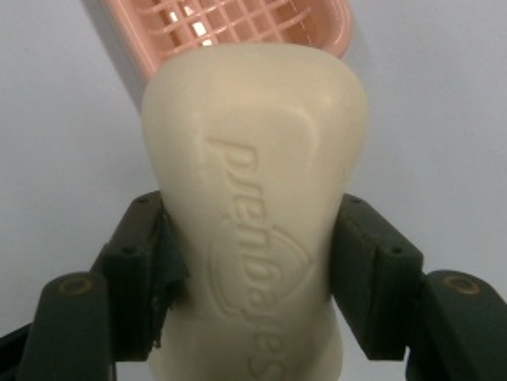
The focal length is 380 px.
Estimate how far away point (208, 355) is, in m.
0.088
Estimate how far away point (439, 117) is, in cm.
19.1
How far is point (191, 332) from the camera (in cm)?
8.9
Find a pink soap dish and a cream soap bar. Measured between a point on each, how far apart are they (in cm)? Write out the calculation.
Pink soap dish: pixel (173, 18), depth ≈ 17.3 cm
Cream soap bar: pixel (254, 107), depth ≈ 7.8 cm
Gap in the image plane ≈ 6.8 cm
Depth gap = 17.3 − 7.8 = 9.5 cm
Straight-line distance = √(gap in the image plane² + depth gap²) = √(6.8² + 9.5²) = 11.7 cm
